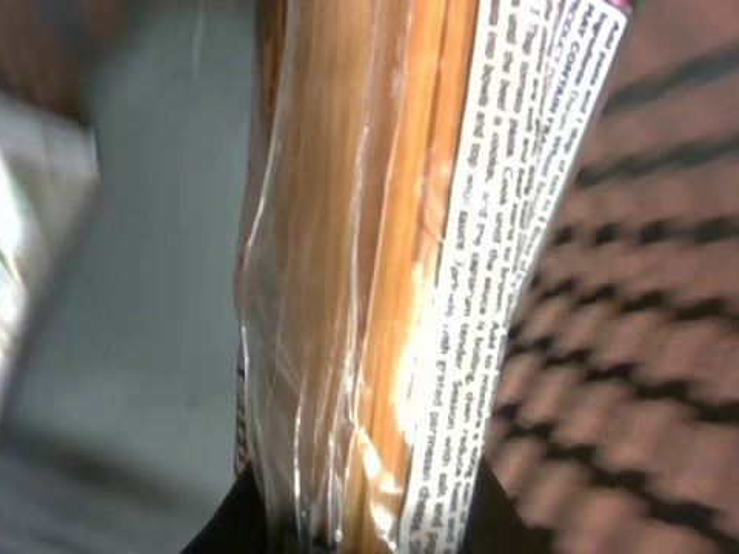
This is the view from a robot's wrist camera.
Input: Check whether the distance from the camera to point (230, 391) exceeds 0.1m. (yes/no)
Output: Yes
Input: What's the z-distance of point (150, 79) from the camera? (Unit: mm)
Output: Around 226mm.
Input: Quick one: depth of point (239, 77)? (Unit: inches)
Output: Roughly 9.5in from the viewpoint.
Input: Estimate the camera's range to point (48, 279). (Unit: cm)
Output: The depth is 21.9cm.
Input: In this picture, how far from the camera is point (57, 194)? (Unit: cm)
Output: It's about 20.2cm away.
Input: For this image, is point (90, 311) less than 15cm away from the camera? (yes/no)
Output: No
